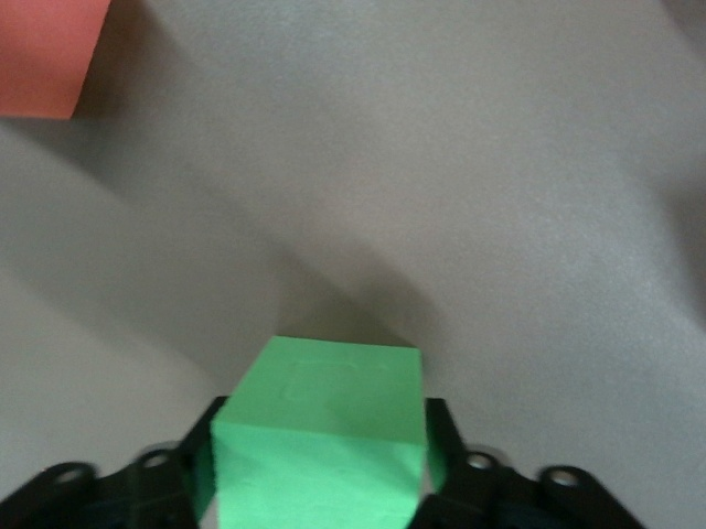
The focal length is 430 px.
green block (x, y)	(322, 424)
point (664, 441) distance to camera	17.2 centimetres
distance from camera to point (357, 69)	14.8 centimetres
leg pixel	not in this picture
